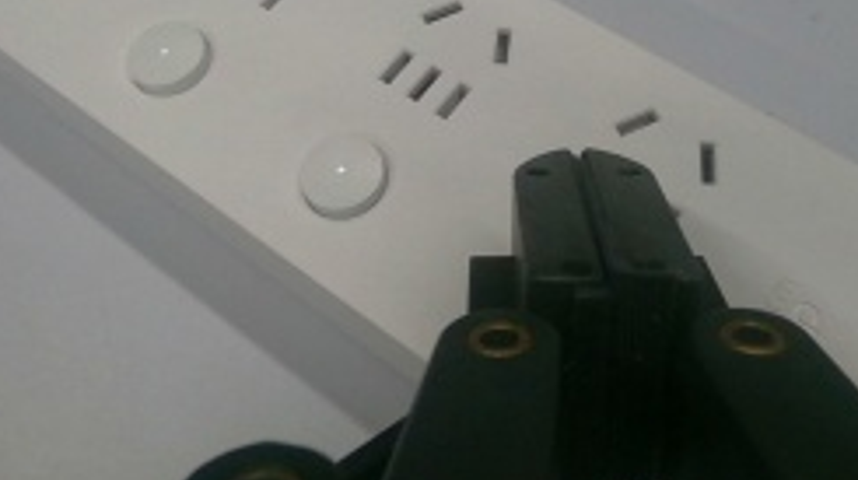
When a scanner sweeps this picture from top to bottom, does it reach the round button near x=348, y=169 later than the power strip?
yes
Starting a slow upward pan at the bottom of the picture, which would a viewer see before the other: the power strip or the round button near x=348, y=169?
the round button
